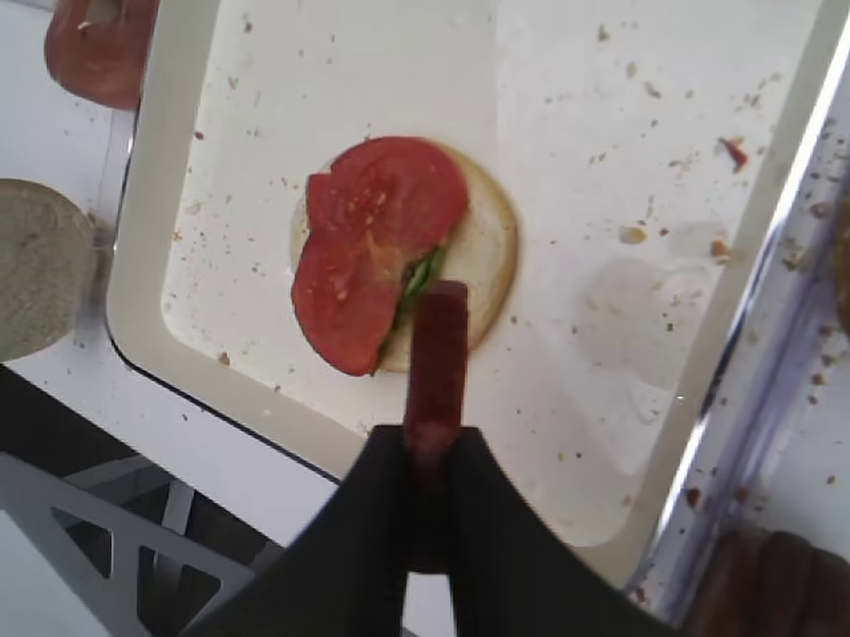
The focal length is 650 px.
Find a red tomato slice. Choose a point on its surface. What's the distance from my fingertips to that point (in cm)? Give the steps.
Where the fingertips would meet: at (427, 477), depth ≈ 11.9 cm
Red tomato slice: at (391, 199), depth ≈ 23.0 cm
Ahead = object depth − fingertip depth = 23.0 − 11.9 = 11.1 cm
Right of the fingertips ≈ -1.3 cm
Down from the fingertips ≈ -6.8 cm
Straight-line distance = √(ahead² + right² + down²) = √(11.1² + (-1.3)² + (-6.8)²) = 13.1 cm
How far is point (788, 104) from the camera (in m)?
0.196
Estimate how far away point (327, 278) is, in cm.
24.3
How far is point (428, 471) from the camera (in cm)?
10.1
